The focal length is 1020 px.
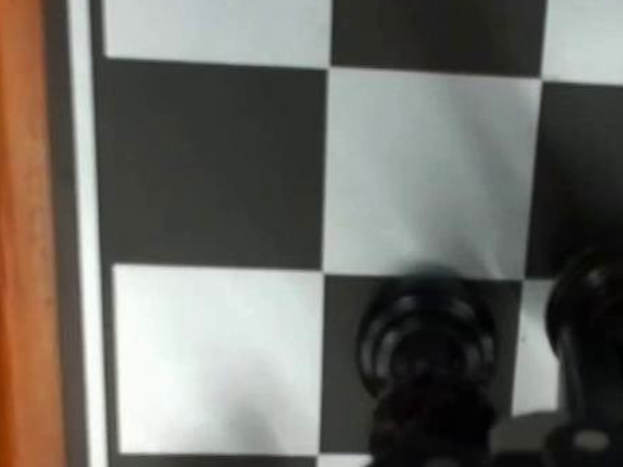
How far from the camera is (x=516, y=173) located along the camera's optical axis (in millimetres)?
191

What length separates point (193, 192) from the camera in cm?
19.9

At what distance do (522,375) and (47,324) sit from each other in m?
0.096

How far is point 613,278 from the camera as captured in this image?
0.596 feet

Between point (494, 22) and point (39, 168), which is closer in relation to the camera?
point (494, 22)

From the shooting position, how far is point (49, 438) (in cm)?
22.4

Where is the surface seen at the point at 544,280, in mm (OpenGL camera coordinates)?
(46, -9, -196)

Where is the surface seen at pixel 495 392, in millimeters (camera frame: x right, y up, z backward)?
(37, -32, -203)

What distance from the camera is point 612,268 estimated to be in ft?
0.601

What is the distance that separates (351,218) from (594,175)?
47mm

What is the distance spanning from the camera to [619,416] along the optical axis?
0.131 meters

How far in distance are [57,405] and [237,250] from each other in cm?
5.3

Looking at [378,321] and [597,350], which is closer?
[597,350]

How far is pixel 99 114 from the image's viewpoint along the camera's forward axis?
197 mm

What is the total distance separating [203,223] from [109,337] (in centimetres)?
3.0

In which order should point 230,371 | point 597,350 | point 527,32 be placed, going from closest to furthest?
point 597,350 < point 527,32 < point 230,371

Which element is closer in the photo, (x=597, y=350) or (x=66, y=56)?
(x=597, y=350)

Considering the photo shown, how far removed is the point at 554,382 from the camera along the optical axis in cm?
20.2

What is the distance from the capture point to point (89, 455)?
21.6 centimetres

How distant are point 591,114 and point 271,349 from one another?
0.077m

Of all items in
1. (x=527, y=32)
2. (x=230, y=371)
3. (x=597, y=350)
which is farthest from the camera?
(x=230, y=371)

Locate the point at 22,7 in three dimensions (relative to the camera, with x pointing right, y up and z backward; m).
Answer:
(-0.051, 0.041, -0.201)

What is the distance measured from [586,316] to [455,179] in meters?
0.036
